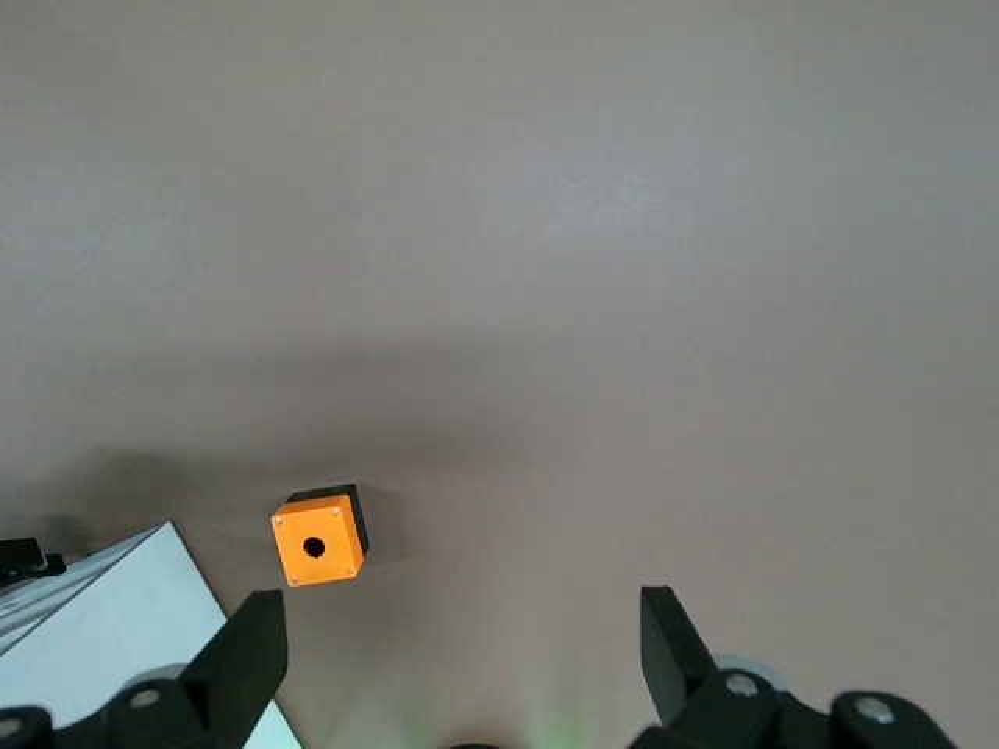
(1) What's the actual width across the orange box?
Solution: Approximately 0.087 m
